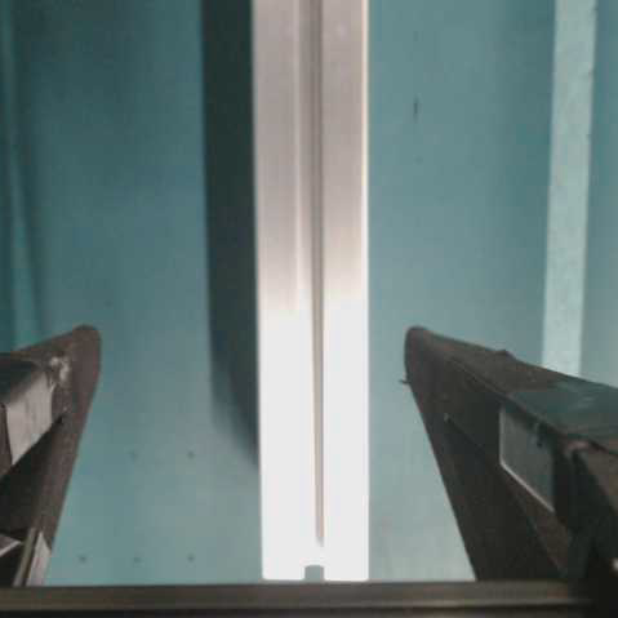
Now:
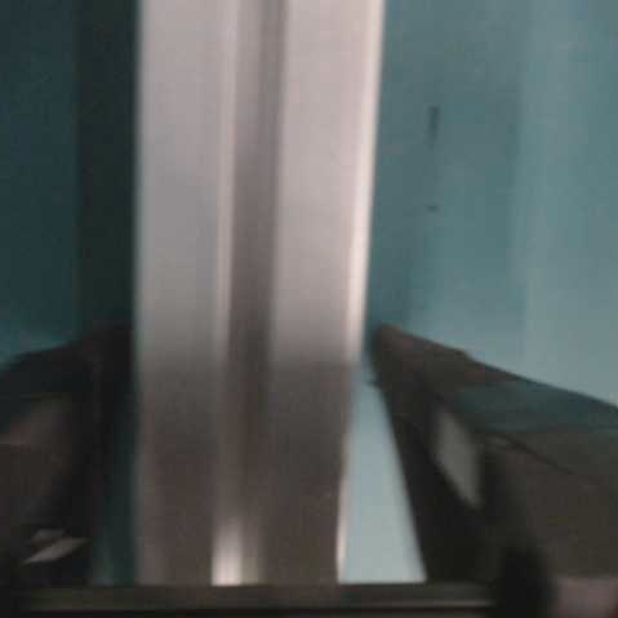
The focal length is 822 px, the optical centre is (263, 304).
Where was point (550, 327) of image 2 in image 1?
[495, 230]
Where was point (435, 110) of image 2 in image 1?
[418, 102]
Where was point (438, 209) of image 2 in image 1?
[423, 160]
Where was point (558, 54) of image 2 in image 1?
[489, 66]
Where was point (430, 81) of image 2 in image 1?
[414, 85]
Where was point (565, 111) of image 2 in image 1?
[496, 99]
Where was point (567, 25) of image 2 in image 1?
[493, 49]
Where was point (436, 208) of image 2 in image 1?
[422, 160]
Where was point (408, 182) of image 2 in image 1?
[404, 145]
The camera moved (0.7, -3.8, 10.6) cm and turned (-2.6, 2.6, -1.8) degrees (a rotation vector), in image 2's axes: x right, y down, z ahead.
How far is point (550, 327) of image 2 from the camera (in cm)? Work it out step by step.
Same point in image 1: (495, 230)
Lens distortion: small
With the camera's turn undone = (495, 230) rotated by (2.6, -2.6, 1.8) degrees = (459, 200)
Shift in y = 200 − 327 = -127 px
Pixels from centre = 200 − 304 = -104 px
Depth = (focal length × move down − pixels from centre × move ahead) ÷ shift = (822 × (-3.8) − (-104) × 10.6) ÷ (-127) = (-3123.6 − (-1102.4)) ÷ (-127) = -2021.2 ÷ (-127) = 15.9 cm
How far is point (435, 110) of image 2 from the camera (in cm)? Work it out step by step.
Same point in image 1: (418, 102)
Lens distortion: small
With the camera's turn undone = (418, 102) rotated by (2.6, -2.6, 1.8) degrees = (388, 68)
Shift in x = 388 − 435 = -47 px
Pixels from centre = 388 − 263 = 125 px
Depth = (focal length × move right − pixels from centre × move ahead) ÷ shift = (822 × 0.7 − 125 × 10.6) ÷ (-47) = (575.4 − 1325) ÷ (-47) = -749.6 ÷ (-47) = 15.9 cm
